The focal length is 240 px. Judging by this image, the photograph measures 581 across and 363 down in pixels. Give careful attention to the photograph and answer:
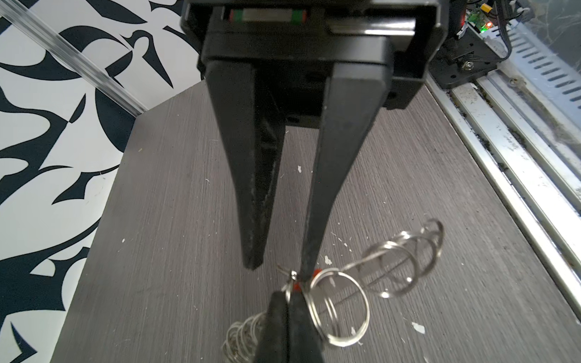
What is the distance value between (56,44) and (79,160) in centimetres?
28.2

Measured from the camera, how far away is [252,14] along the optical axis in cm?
8.8

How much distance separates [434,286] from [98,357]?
487 millimetres

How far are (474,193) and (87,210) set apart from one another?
74.8 centimetres

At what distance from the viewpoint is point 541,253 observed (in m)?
0.221

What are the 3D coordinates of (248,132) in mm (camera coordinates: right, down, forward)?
(-16, -18, 89)

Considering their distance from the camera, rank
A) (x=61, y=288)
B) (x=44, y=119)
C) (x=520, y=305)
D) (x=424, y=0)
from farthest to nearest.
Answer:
(x=44, y=119)
(x=61, y=288)
(x=520, y=305)
(x=424, y=0)

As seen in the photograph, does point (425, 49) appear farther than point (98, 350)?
No

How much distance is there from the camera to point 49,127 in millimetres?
531

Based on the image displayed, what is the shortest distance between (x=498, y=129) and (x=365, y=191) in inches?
6.45

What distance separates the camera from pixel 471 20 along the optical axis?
36.0 centimetres

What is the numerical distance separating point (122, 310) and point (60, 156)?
38.9 cm

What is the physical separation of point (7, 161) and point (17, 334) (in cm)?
30.1

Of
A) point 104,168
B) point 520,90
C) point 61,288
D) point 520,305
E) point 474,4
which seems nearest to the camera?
point 520,305

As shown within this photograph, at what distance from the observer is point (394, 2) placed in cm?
7.9

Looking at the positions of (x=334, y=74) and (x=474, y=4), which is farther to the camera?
(x=474, y=4)

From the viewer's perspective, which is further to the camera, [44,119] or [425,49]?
[44,119]

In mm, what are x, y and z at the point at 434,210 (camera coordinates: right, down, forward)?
(161, 30, 271)

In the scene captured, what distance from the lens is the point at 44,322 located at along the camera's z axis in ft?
1.451

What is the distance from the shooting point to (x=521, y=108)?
27.5 cm

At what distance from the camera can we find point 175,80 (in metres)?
0.702

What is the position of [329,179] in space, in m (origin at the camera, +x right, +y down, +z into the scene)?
(0.014, -0.001, 0.088)

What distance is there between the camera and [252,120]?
88 millimetres
